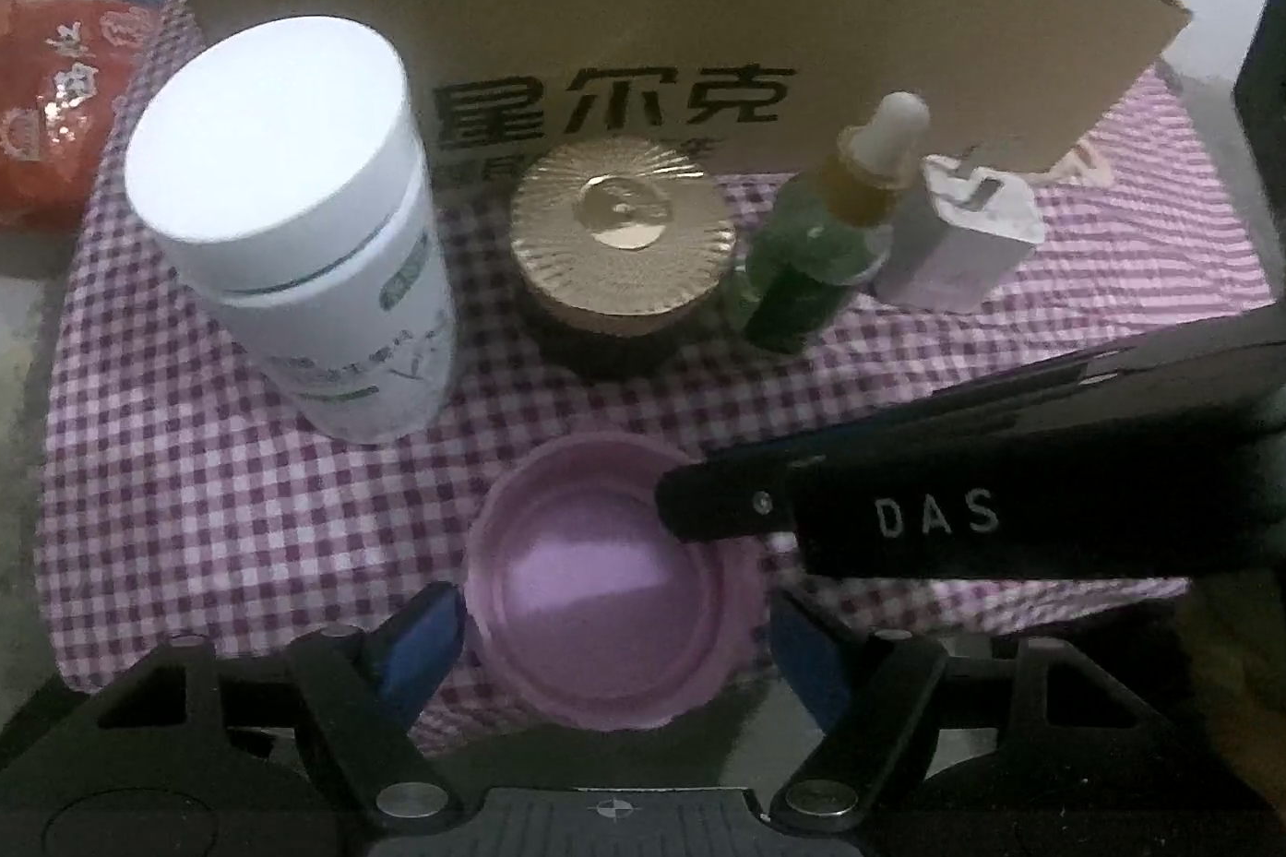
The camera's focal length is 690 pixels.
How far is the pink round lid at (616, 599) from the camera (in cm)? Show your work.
Actual span ≈ 6.0 cm
Edges: (515, 468), (699, 706)
Apparent span = √((699 - 515)² + (706 - 468)²) = 301 px
Distance from the camera = focal length · actual span / apparent span = 690 · 6.0 / 301 = 13.8 cm
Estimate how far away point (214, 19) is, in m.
0.101
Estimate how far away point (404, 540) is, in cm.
16.6
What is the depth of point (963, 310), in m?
0.202
